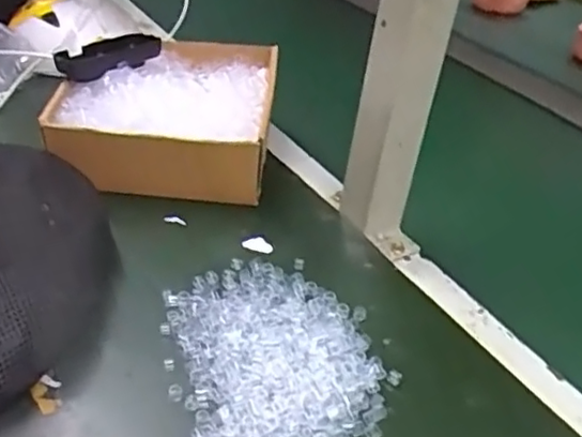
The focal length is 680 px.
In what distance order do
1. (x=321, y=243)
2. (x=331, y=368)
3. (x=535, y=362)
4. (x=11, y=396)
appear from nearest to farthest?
(x=11, y=396)
(x=331, y=368)
(x=535, y=362)
(x=321, y=243)

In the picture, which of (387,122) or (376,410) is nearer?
(376,410)

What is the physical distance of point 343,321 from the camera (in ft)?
1.679

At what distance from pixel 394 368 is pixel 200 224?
0.209 m

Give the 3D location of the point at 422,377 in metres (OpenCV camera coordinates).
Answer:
(0.089, 0.110, 0.493)

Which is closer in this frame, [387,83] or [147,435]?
[147,435]

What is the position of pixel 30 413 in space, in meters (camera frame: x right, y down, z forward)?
(-0.173, 0.130, 0.436)

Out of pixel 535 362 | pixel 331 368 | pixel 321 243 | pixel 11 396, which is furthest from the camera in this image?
pixel 321 243

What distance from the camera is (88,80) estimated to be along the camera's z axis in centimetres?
64.3

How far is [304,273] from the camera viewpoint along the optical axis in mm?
560

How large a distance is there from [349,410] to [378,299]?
0.380 ft

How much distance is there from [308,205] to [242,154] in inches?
3.74

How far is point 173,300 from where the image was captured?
51.5 cm

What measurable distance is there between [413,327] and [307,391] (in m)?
0.119

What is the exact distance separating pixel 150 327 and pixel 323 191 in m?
0.242

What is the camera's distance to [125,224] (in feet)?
1.895

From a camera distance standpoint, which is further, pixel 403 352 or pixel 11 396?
pixel 403 352

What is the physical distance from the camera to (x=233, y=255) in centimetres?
56.5

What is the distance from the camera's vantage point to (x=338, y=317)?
514 millimetres

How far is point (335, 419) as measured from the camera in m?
0.446

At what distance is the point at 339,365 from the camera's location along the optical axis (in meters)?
0.475

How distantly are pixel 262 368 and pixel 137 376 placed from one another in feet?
0.288

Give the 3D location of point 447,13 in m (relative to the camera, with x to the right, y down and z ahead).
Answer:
(0.112, -0.149, 0.512)
